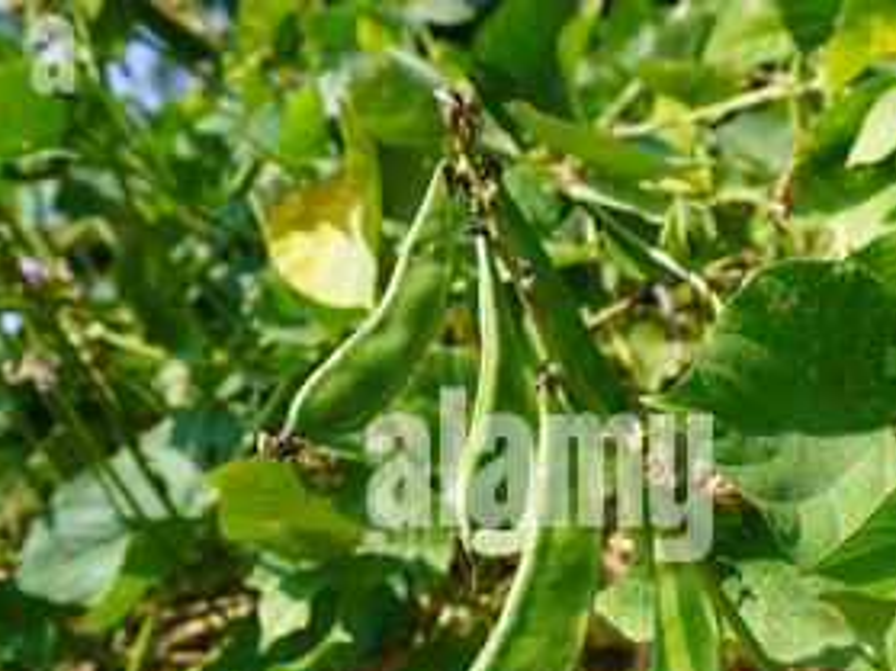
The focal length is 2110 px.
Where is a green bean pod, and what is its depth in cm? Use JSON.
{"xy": [531, 614], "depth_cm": 44.0}
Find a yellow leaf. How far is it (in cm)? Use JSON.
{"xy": [325, 245], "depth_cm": 58.7}
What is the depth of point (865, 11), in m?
0.581
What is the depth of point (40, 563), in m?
0.693
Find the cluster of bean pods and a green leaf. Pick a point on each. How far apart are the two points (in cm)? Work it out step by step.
Cluster of bean pods: at (544, 544), depth ~ 44.2 cm
Green leaf: at (817, 390), depth ~ 46.9 cm
Difference in the image plane ~ 6.9 cm
Depth difference = 46.9 - 44.2 = 2.7 cm
Distance = sqrt(difference in the image plane**2 + depth difference**2) = sqrt(6.9**2 + 2.7**2) = 7.4 cm
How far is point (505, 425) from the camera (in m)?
0.441
